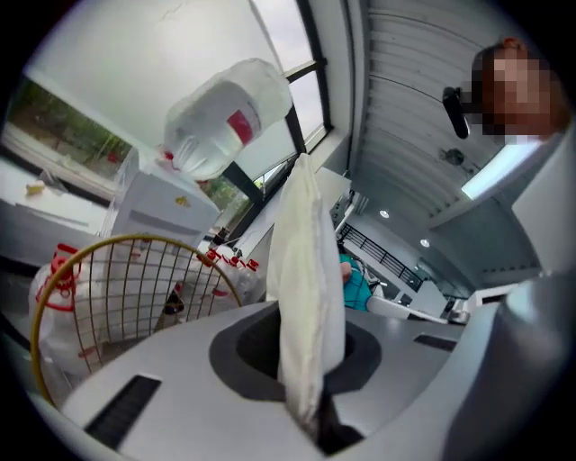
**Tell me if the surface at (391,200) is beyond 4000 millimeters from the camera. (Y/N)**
N

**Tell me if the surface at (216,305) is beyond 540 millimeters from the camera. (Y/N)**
Y

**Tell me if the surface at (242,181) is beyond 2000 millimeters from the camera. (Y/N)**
N

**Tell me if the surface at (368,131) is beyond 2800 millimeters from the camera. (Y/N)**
N

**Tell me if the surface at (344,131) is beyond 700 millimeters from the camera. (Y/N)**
Y

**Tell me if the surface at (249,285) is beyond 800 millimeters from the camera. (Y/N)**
Y

